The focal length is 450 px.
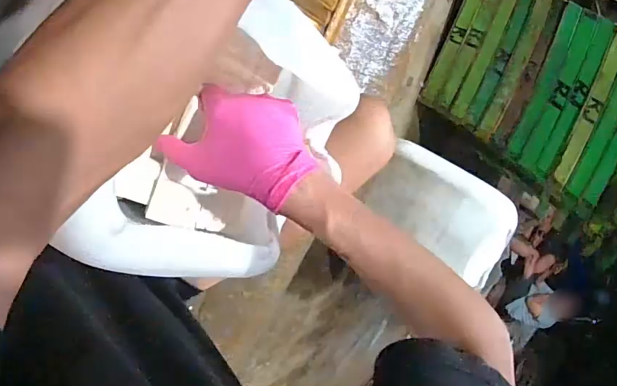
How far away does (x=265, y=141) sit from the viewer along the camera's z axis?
0.364 meters

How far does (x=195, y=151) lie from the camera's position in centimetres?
37.8

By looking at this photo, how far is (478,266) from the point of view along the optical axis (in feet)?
3.230

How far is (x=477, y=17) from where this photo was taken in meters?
1.160

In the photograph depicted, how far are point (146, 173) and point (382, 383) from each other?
0.287m

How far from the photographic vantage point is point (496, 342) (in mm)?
348

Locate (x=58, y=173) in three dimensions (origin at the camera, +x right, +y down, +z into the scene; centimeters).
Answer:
(-9.5, -0.8, 15.1)

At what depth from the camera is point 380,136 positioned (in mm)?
492

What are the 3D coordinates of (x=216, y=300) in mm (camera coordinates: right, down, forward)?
(-201, 243, 967)

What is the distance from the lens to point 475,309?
352 mm

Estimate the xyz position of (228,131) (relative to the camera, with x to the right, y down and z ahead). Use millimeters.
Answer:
(-66, -52, 365)

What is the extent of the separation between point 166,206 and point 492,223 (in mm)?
815

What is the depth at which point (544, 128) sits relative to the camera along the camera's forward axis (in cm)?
104.2

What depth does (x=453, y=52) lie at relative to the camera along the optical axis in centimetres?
119.6
